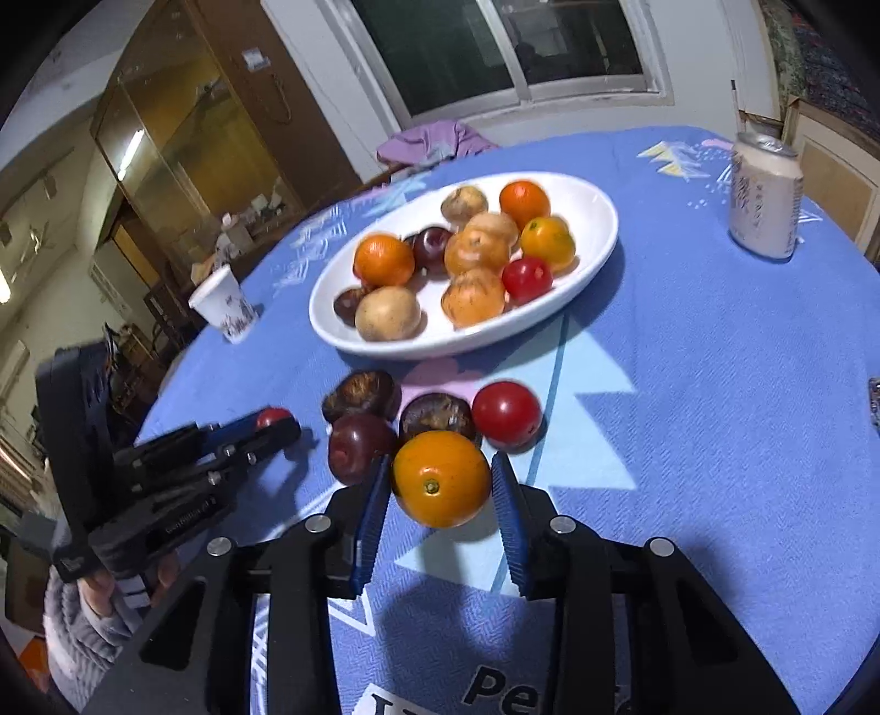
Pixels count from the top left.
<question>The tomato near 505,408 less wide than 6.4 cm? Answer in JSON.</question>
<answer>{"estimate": true}</answer>
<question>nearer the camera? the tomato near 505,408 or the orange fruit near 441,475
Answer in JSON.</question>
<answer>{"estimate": "orange fruit"}</answer>
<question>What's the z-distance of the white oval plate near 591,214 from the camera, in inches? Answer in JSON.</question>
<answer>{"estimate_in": 8.8}</answer>
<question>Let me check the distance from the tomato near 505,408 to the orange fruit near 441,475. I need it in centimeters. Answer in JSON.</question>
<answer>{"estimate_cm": 5.0}</answer>
